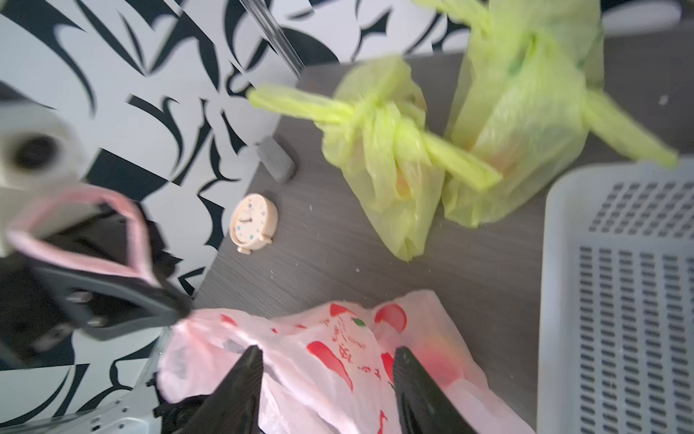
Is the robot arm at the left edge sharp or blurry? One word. Blurry
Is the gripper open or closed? The gripper is open.
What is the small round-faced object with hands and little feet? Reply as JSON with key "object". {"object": "clock"}
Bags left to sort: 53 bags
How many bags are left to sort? 53 bags
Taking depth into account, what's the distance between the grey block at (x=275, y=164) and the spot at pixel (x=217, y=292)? 33.3 cm.
